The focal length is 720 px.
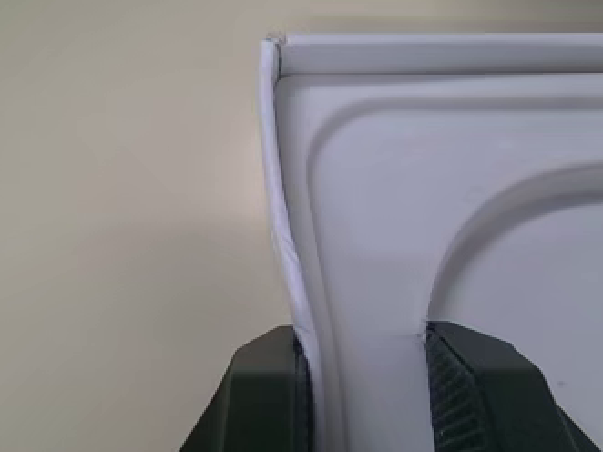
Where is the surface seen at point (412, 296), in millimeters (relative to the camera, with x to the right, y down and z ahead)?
(15, 10, 99)

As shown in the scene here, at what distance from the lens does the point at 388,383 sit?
0.310 feet

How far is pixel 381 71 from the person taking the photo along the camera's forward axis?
11.1 cm

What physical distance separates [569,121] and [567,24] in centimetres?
2.2

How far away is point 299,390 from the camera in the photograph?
7.3 cm

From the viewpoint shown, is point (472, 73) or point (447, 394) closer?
point (447, 394)

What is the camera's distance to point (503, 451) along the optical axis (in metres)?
0.07

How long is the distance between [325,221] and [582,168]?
0.04 metres

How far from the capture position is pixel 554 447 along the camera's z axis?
0.219ft

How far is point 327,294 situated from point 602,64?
60 millimetres

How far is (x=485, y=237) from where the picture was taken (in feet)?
0.36

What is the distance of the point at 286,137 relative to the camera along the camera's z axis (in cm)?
10.3

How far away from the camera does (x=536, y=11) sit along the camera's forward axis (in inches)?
4.99

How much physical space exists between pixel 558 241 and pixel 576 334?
15 mm

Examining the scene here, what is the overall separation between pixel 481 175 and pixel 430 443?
40 millimetres

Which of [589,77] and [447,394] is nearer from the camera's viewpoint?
[447,394]

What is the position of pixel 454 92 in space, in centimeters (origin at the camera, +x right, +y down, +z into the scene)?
(2.3, -2.0, 11.1)

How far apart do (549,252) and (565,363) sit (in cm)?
1.7

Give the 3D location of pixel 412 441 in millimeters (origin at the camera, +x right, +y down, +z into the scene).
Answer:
(15, 28, 92)

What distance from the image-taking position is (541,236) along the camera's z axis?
0.366 ft
